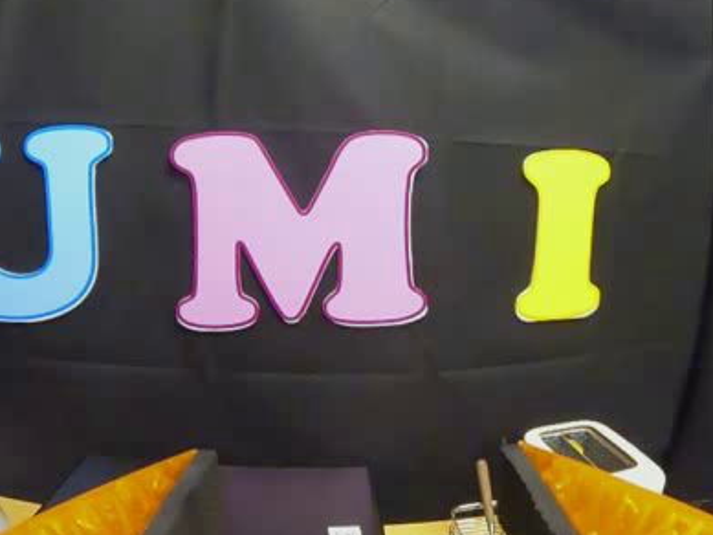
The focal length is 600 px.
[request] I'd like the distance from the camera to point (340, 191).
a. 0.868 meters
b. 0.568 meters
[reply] a
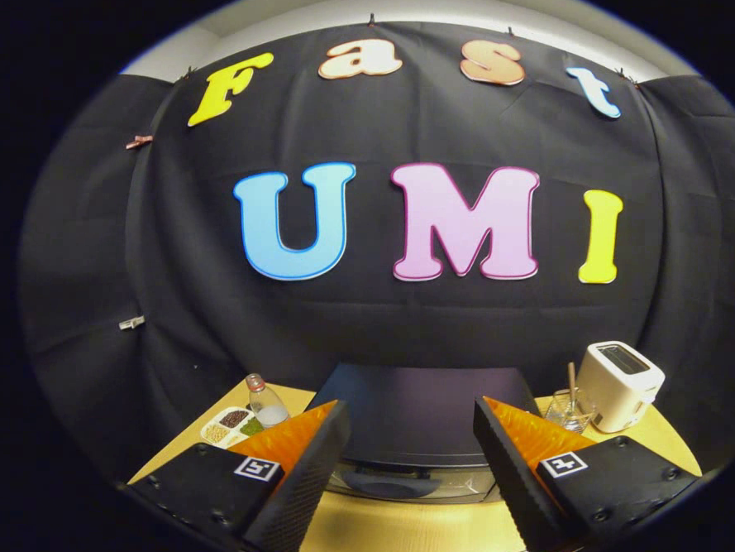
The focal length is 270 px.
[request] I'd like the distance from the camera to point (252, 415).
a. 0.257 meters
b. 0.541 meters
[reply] b
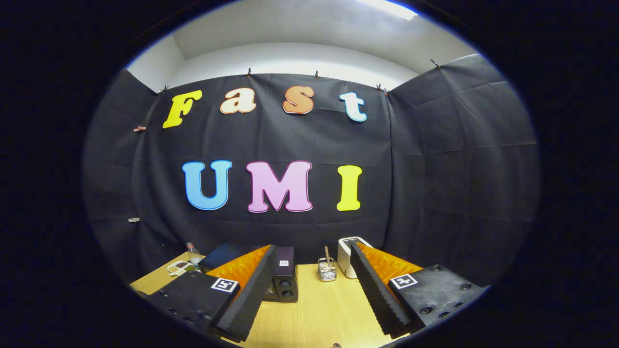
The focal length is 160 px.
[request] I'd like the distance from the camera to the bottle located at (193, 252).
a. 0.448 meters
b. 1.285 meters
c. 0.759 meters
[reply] a
